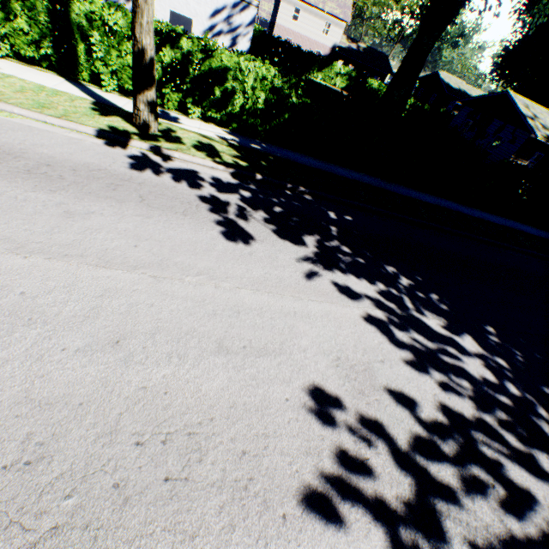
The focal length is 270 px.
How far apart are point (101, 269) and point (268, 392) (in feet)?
9.61

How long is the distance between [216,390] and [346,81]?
42.5 meters

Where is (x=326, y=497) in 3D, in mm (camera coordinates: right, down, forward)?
(541, 2331, 2863)

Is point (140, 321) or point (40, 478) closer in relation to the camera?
point (40, 478)

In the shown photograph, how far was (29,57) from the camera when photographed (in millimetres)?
9000

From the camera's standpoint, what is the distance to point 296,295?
4.91 meters

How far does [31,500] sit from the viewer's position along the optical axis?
86.7 inches

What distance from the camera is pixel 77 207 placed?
4746 mm

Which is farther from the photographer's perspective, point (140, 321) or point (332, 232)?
point (332, 232)

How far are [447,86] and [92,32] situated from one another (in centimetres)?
6131

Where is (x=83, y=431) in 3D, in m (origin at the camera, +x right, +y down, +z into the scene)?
(-1.82, 1.49, 2.62)

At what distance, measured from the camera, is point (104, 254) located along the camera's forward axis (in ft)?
13.8

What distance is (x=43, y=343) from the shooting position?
3.04 metres

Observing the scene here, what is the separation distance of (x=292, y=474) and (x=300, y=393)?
0.90 m

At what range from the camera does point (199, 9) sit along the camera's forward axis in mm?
9984

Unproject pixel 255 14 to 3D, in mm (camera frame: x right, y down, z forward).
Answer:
(-718, -9684, 10211)

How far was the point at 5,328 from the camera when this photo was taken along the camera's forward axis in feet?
9.93

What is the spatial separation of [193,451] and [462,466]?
3.44 meters

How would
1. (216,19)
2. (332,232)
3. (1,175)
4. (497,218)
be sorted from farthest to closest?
(497,218), (216,19), (332,232), (1,175)

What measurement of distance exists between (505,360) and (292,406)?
4.86 metres

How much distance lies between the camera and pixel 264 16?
7406 cm

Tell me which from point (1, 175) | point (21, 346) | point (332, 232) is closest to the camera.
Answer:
point (21, 346)

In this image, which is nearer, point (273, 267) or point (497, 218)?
point (273, 267)
